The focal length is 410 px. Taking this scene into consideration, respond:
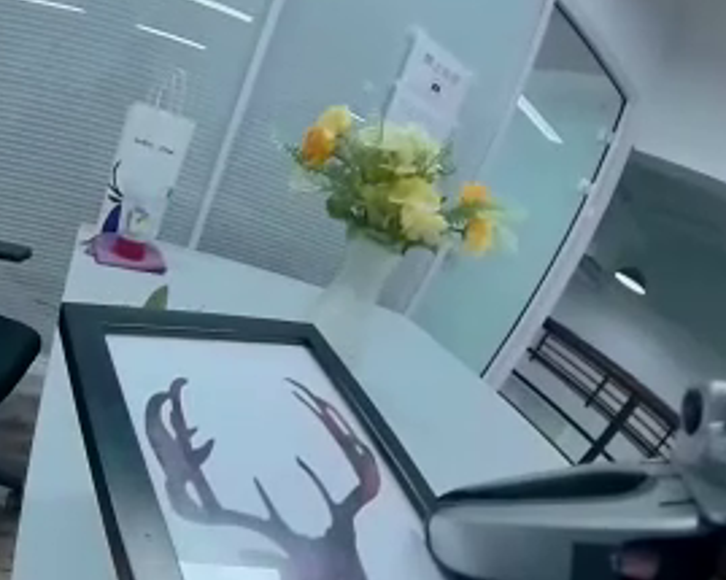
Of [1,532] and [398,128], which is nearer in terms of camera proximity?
[398,128]

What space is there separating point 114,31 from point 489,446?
1445 millimetres

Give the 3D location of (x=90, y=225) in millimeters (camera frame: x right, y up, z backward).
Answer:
(-565, 170, -757)

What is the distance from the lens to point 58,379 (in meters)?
0.280

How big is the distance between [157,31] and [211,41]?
0.172 meters

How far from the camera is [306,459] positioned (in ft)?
0.489

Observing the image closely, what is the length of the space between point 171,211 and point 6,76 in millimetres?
701

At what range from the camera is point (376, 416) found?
0.640 ft

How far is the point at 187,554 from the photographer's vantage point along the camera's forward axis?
0.313 feet

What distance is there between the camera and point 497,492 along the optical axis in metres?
0.180

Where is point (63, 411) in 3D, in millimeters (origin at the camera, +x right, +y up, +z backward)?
(-231, -92, -251)

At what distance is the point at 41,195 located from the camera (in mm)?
1051

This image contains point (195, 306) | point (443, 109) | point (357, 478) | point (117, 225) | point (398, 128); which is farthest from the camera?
point (443, 109)

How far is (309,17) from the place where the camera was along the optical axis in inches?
53.06

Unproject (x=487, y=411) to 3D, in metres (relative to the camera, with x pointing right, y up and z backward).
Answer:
(0.274, -0.245, -0.902)

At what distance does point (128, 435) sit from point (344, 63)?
5.267 feet

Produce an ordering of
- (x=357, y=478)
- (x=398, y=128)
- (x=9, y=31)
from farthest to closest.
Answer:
(x=9, y=31), (x=398, y=128), (x=357, y=478)

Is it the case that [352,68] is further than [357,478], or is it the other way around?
[352,68]

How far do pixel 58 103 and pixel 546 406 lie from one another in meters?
3.020

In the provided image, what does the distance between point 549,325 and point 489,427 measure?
229.9cm

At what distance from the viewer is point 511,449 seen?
76.0 cm

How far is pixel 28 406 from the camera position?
1.049 metres
